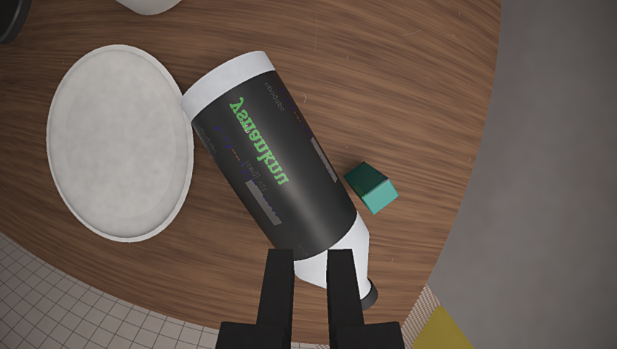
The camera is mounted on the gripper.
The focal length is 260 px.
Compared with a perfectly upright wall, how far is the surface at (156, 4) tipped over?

0°.

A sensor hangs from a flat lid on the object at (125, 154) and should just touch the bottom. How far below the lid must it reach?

0.4 in.

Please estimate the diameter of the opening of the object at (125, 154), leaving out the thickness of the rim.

6.8 in.

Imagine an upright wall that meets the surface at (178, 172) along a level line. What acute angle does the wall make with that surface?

67°.

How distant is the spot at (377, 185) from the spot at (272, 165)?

2.7 in.

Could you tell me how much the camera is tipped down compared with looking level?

75°.

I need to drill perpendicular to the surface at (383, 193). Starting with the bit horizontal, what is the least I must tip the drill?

90°.

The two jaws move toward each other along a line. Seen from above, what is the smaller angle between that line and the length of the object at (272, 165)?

60°.

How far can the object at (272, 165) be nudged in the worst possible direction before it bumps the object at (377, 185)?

0.2 in.

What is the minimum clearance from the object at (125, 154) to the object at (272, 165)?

0.4 in.

